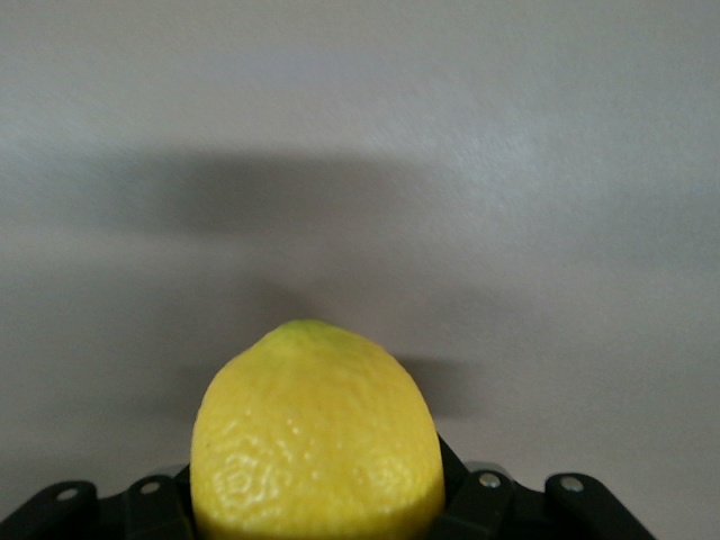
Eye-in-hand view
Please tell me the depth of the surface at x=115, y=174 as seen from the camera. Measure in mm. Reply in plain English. The depth is 173 millimeters.
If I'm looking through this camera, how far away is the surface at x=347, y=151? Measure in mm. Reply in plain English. About 169 millimeters.
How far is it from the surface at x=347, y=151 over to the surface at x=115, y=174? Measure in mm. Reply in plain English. 93 millimeters
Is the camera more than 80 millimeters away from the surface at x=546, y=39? yes
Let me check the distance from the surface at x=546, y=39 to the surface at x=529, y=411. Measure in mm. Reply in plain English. Straight line: 150 millimeters.
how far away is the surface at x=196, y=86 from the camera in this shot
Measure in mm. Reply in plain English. Its depth is about 165 millimeters.
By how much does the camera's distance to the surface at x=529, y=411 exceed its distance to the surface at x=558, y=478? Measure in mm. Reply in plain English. It's 83 millimeters deeper.
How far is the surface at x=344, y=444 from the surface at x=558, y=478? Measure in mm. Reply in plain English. It's about 55 millimeters.
